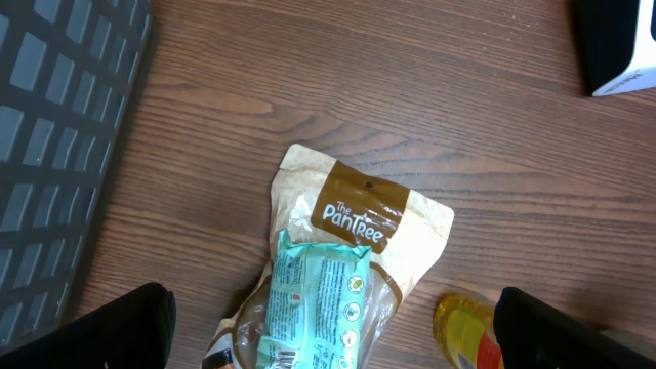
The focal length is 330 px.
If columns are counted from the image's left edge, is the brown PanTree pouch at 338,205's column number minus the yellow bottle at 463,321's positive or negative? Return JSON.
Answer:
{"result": "negative"}
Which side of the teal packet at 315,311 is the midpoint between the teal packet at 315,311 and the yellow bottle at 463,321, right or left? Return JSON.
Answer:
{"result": "right"}
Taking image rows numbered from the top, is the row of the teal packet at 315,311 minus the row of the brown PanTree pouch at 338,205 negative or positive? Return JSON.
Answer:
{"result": "positive"}
